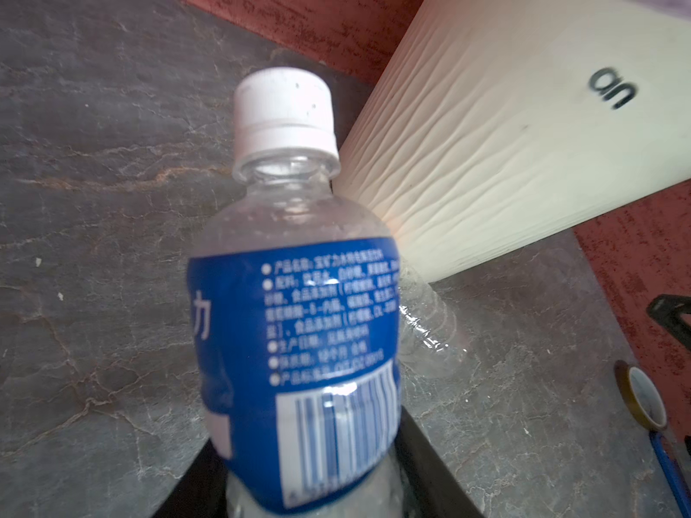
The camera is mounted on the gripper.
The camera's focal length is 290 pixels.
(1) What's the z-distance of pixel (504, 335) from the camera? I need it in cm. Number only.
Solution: 42.6
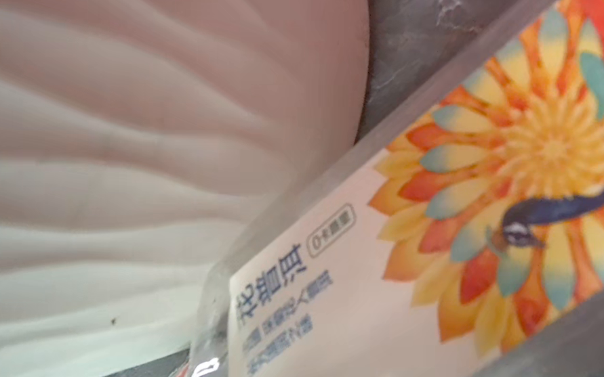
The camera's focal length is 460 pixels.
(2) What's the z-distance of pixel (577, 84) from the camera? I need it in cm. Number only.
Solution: 6.4
